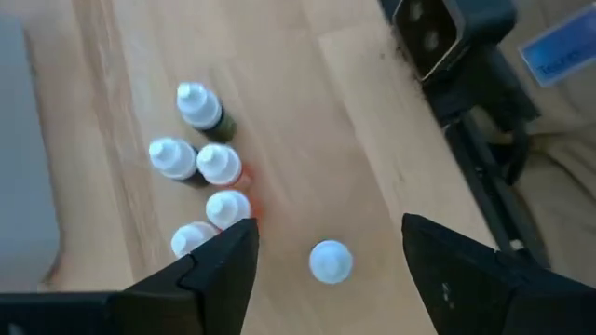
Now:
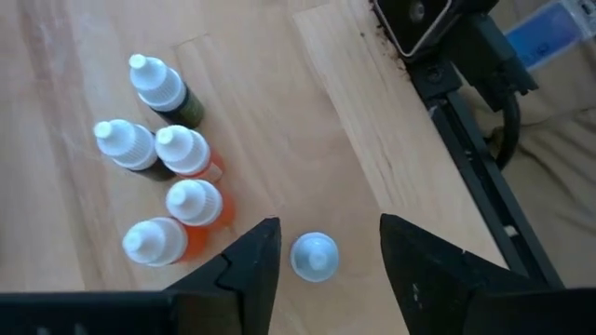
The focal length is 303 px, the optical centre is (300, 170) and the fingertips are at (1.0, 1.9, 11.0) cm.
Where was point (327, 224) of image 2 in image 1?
[344, 232]
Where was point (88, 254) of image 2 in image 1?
[136, 249]
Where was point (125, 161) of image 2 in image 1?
[170, 173]
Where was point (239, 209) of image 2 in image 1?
[265, 216]
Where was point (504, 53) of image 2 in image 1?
[509, 83]
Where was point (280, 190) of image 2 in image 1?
[302, 199]
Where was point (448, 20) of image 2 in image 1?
[458, 51]
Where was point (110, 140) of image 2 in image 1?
[160, 156]
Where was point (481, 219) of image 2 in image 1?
[488, 231]
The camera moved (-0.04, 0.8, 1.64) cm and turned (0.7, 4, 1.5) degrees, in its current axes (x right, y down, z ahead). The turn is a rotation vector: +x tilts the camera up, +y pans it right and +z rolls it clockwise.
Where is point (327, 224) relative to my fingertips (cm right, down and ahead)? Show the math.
Match in image 1: (344, 232)
Lens distortion: small
With the camera's turn undone = (344, 232) rotated by (-0.7, -4, -1.5) degrees = (324, 234)
Shift in y = 234 - 224 = 10 px
Pixels from centre = 234 - 170 = 64 px
Depth = (focal length * move down - pixels from centre * move ahead) / shift = (303 * 0.8 - 64 * 1.64) / 10 = (242.4 - 104.96) / 10 = 137.44 / 10 = 13.7 cm
Right of the camera = (x - centre x) * depth / focal length = (327 - 300) * 13.7 / 303 = 1.2 cm
Down from the camera = (y - centre y) * depth / focal length = (224 - 170) * 13.7 / 303 = 2.4 cm
From the fingertips = (right, down, depth) - fingertips = (1.2, 2.4, 13.7) - (1.0, 1.9, 11.0) = (0.2, 0.5, 2.7) cm
Would closing now pinch that exact spot? no
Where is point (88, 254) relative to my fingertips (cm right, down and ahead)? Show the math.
Match in image 1: (136, 249)
Lens distortion: small
With the camera's turn undone = (136, 249) rotated by (-0.7, -4, -1.5) degrees = (109, 261)
Shift in x = 109 - 88 = 21 px
Pixels from centre = 109 - 300 = -191 px
Depth = (focal length * move right - pixels from centre * move ahead) / shift = (303 * (-0.04) - (-191) * 1.64) / 21 = (-12.12 - (-313.24)) / 21 = 301.12 / 21 = 14.3 cm
Right of the camera = (x - centre x) * depth / focal length = (88 - 300) * 14.3 / 303 = -10.0 cm
Down from the camera = (y - centre y) * depth / focal length = (254 - 170) * 14.3 / 303 = 4.0 cm
From the fingertips = (right, down, depth) - fingertips = (-10.0, 4.0, 14.3) - (1.0, 1.9, 11.0) = (-11.0, 2.1, 3.3) cm
Would closing now pinch that exact spot? no
